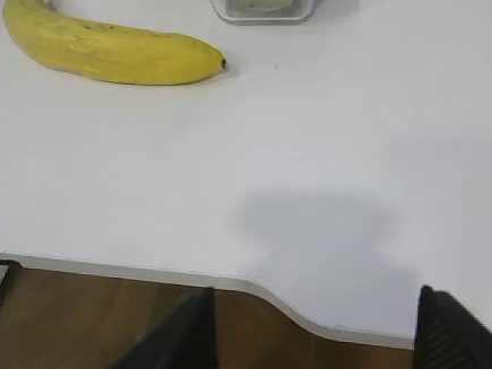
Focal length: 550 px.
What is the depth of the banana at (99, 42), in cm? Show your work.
Actual size ≈ 15.5 cm
Edges: (6, 1), (187, 82)
Size in the image = √((187 - 6)² + (82 - 1)²) = 198 px
Distance from the camera = focal length × actual size / size in the image = 550 × 15.5 / 198 = 43.1 cm
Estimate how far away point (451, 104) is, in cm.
42.6
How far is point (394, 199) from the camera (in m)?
0.375
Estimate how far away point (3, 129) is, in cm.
40.0
